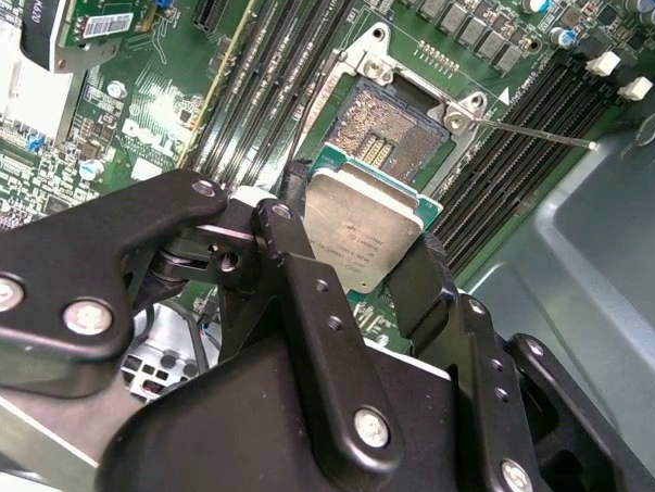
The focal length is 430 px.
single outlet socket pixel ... not visible
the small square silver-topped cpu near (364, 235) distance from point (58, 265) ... 104 mm
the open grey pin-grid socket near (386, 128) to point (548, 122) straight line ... 77 mm
